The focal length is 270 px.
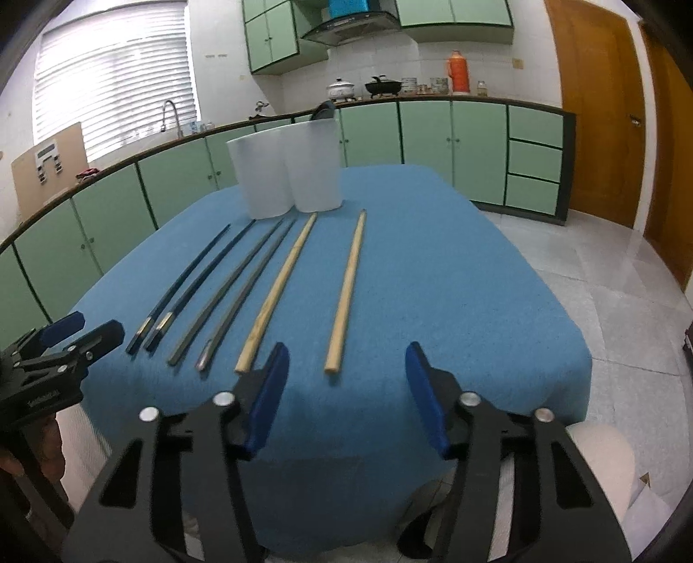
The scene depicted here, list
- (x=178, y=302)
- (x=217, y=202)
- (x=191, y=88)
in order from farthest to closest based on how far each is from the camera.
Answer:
(x=191, y=88)
(x=217, y=202)
(x=178, y=302)

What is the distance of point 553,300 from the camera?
0.15 m

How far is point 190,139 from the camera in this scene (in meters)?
1.21

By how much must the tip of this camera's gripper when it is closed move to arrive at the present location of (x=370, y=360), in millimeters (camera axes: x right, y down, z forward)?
(11, 4, 8)

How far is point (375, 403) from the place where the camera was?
0.383ft

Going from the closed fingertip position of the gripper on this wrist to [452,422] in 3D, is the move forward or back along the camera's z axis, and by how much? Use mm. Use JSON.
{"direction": "back", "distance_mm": 61}

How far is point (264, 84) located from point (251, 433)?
295.3cm

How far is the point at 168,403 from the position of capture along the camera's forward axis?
122mm

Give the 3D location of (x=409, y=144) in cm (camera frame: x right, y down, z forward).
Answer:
(41.1, -93.3, 157.6)

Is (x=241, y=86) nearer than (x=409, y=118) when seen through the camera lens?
No

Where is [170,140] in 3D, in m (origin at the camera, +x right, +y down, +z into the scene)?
(-1.344, -1.087, 1.450)

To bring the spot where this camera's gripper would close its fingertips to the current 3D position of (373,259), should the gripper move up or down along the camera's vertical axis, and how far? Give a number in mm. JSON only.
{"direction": "up", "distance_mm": 57}

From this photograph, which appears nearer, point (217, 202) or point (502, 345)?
point (502, 345)

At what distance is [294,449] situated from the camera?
0.10 metres

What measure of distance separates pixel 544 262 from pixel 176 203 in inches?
78.77

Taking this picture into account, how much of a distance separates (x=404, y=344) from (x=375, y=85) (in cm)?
207.6

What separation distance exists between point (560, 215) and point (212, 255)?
1.85m

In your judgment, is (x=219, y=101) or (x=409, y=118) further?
(x=219, y=101)

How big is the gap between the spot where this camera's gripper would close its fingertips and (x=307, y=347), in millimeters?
32

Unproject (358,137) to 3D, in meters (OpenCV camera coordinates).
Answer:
(0.075, -1.063, 1.727)

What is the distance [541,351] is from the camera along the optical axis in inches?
4.75

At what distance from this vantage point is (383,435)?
0.10m

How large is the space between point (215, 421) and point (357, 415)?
7.0cm

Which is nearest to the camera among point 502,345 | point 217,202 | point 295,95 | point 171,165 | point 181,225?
point 502,345

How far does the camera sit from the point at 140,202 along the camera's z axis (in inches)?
42.57

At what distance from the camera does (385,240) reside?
245 mm

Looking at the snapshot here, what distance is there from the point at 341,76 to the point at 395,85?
710 mm
